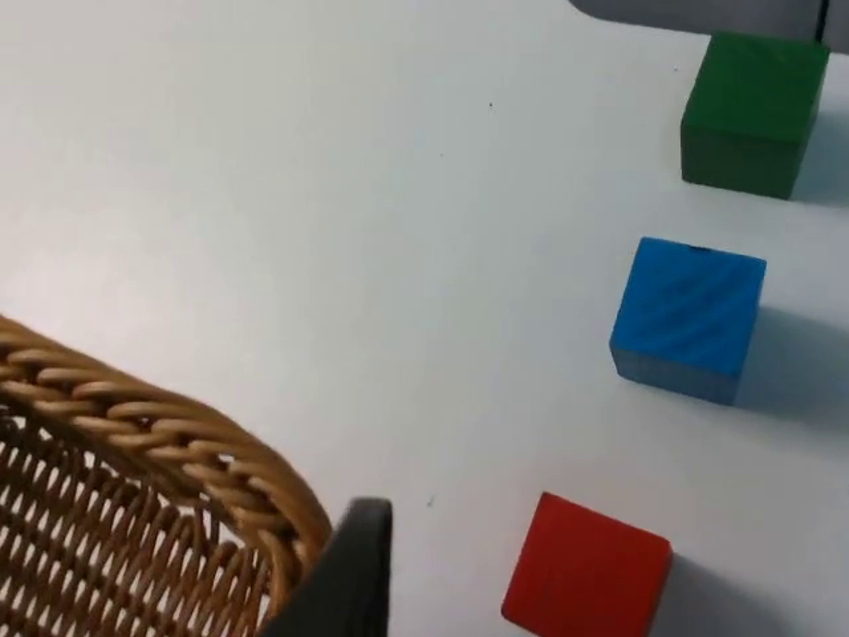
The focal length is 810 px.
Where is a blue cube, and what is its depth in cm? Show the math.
Location: (690, 320)
Endpoints: (621, 300), (752, 334)
Size in pixels = sqrt((752 - 621)^2 + (334 - 300)^2) = 135 px
Actual size: about 5.0 cm
Depth = focal length * actual size / size in pixels = 810 * 5.0 / 135 = 30.0 cm
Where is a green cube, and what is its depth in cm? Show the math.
Location: (755, 112)
Endpoints: (733, 190), (766, 37)
Size in pixels = sqrt((766 - 733)^2 + (190 - 37)^2) = 157 px
Actual size: about 6.7 cm
Depth = focal length * actual size / size in pixels = 810 * 6.7 / 157 = 34.6 cm
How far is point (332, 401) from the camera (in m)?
0.408
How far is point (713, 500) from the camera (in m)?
0.338
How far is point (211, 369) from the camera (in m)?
0.437
